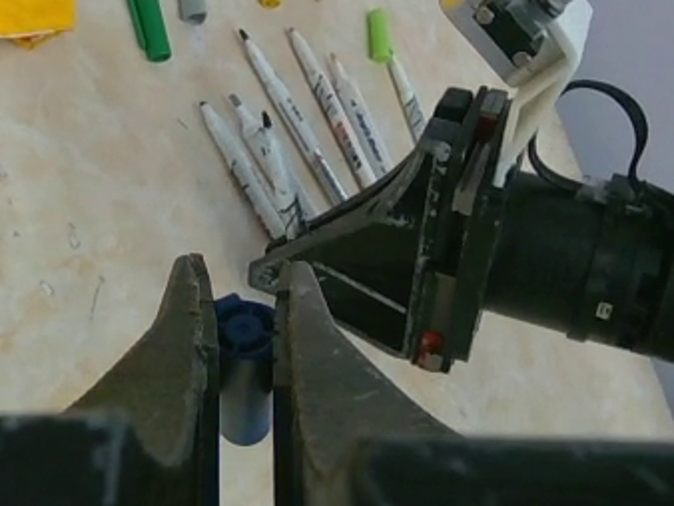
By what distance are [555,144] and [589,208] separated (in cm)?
49.1

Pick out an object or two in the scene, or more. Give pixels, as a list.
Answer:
- stubby dark blue pen cap [244, 369]

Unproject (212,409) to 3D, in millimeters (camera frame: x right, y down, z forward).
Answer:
(-13, 16, 81)

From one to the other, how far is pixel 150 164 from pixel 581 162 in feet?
1.879

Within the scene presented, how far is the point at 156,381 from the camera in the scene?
89 millimetres

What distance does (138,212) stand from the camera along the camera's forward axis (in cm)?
32.8

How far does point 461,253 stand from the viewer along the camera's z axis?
0.285 m

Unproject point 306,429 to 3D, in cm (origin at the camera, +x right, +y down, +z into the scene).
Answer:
(-0.3, 1.6, 7.4)

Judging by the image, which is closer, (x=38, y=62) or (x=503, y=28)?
(x=503, y=28)

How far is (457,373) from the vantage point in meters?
0.494

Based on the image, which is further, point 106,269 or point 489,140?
point 106,269

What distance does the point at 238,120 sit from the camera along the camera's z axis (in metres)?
0.398

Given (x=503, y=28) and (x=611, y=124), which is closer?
(x=503, y=28)

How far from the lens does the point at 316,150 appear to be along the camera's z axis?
42.8 centimetres

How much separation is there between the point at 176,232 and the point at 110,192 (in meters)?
0.037

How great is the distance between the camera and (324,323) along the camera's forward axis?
0.111m

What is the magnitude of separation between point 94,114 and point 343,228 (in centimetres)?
11.7

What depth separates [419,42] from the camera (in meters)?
0.594
